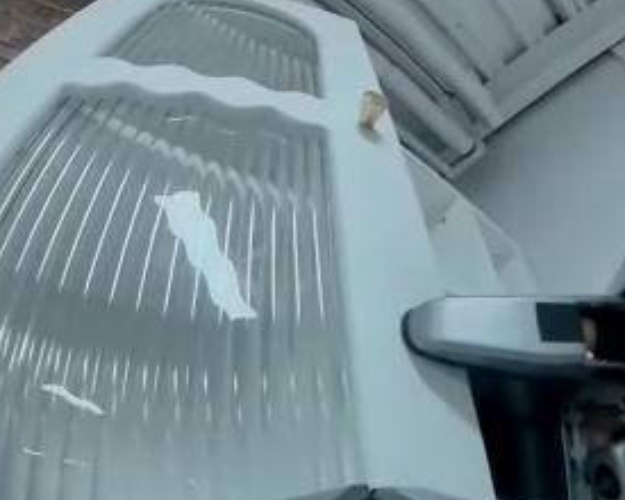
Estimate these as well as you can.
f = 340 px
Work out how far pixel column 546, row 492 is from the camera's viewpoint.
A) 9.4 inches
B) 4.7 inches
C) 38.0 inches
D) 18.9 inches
B) 4.7 inches
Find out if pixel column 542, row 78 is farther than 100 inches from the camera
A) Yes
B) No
B) No
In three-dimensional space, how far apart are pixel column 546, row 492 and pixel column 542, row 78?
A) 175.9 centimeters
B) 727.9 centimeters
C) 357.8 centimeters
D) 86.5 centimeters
A) 175.9 centimeters
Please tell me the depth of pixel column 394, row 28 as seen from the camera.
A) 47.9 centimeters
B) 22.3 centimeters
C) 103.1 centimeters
C) 103.1 centimeters
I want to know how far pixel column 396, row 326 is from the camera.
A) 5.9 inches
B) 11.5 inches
A) 5.9 inches
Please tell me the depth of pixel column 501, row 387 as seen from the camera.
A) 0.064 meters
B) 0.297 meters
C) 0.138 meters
C) 0.138 meters
